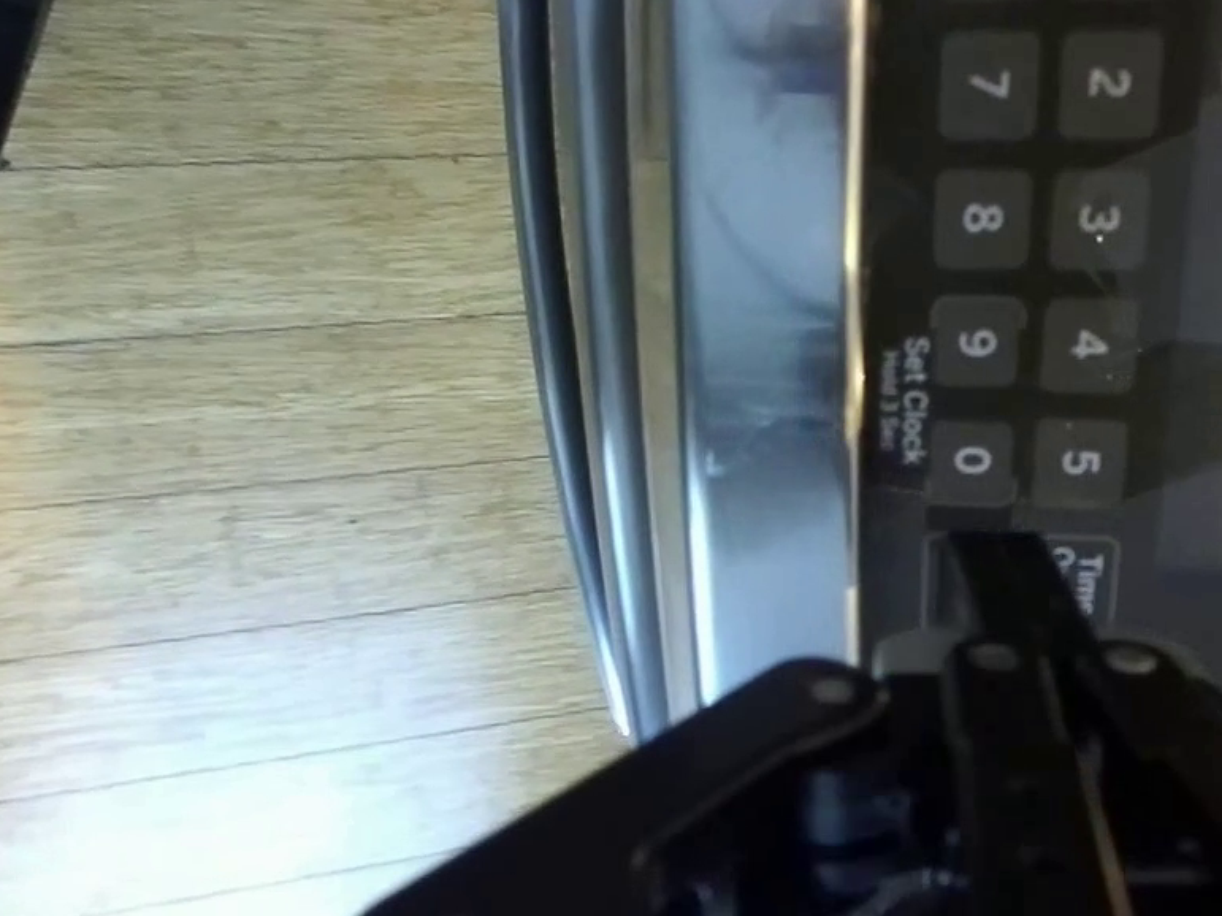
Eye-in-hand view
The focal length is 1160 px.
3 cm of clearance, enough for the button @ (985, 56)?
yep
